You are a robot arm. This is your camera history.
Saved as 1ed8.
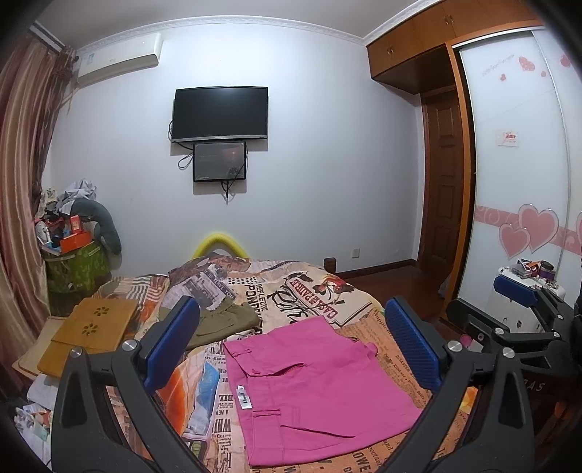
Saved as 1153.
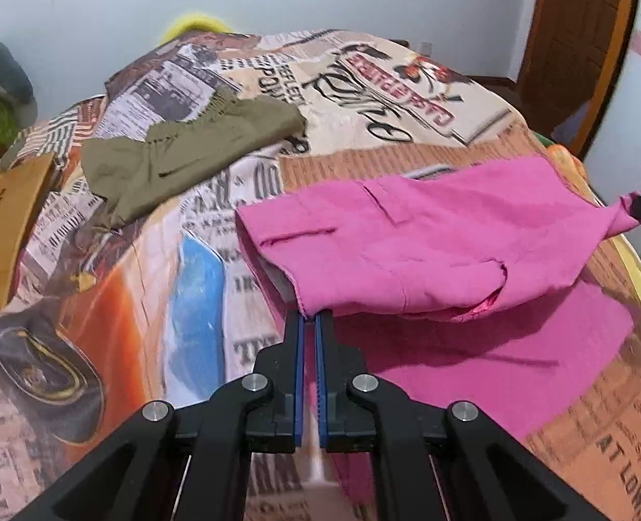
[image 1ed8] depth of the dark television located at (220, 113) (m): 1.42
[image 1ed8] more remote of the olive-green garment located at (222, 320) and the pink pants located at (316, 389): olive-green garment
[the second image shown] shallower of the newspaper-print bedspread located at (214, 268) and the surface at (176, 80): newspaper-print bedspread located at (214, 268)
